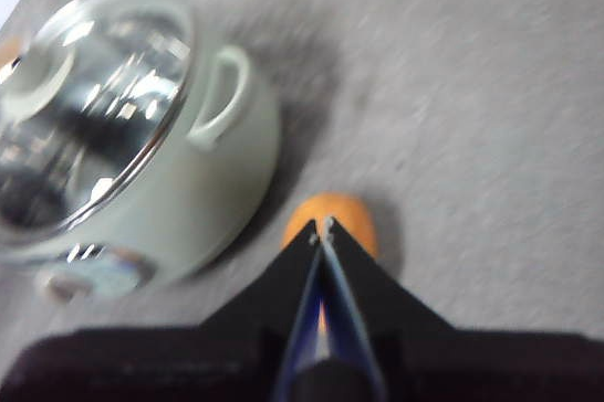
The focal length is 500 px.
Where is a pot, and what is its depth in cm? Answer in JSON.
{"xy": [183, 192], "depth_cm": 34.0}
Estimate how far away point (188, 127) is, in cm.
32.9
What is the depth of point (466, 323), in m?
0.315
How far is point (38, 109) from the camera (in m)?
0.345
